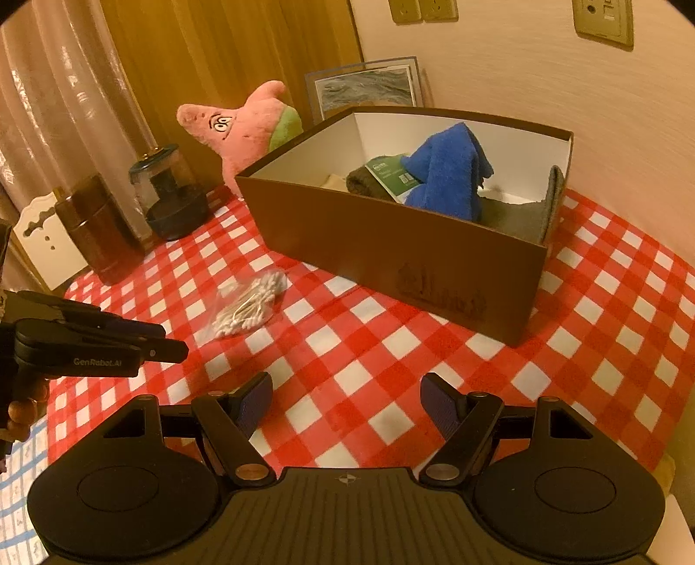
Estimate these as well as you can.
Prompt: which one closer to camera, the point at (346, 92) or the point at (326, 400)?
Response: point at (326, 400)

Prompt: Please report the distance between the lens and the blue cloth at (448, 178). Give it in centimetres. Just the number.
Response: 25.8

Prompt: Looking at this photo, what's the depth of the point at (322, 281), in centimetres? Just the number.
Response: 37.0

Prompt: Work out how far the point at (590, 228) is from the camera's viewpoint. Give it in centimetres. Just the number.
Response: 32.9

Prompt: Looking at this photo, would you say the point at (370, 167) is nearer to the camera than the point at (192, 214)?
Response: Yes.

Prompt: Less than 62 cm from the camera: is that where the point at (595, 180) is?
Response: Yes.

